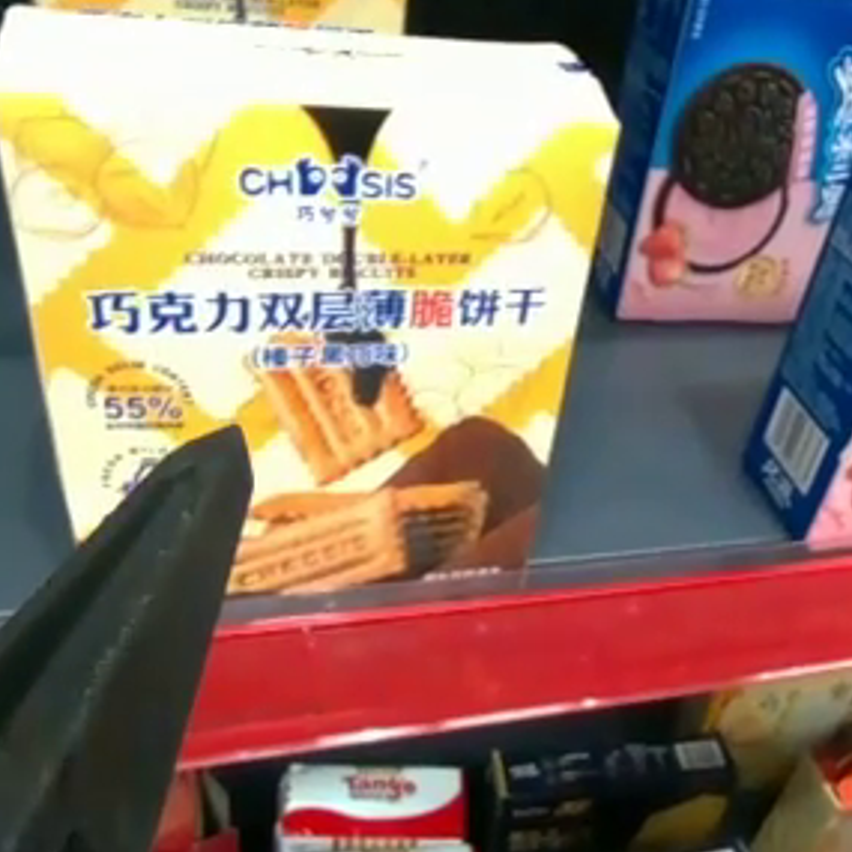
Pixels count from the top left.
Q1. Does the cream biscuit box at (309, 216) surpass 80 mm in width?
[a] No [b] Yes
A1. [b] Yes

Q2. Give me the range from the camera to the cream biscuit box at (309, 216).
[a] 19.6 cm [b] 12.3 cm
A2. [a] 19.6 cm

